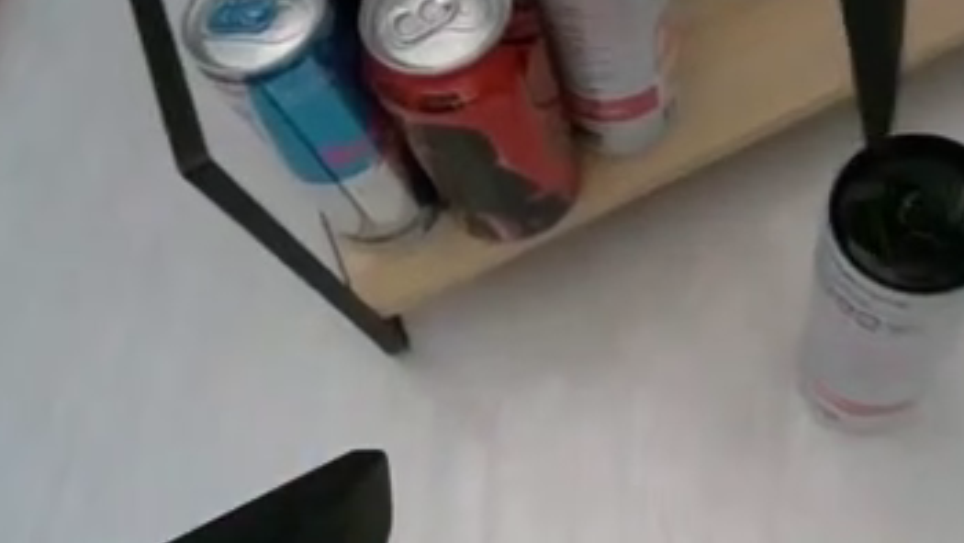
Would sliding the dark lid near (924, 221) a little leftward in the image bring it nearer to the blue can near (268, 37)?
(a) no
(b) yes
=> b
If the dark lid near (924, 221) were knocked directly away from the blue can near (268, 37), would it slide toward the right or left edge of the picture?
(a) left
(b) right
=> b
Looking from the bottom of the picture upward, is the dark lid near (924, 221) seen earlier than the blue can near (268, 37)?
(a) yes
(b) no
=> a
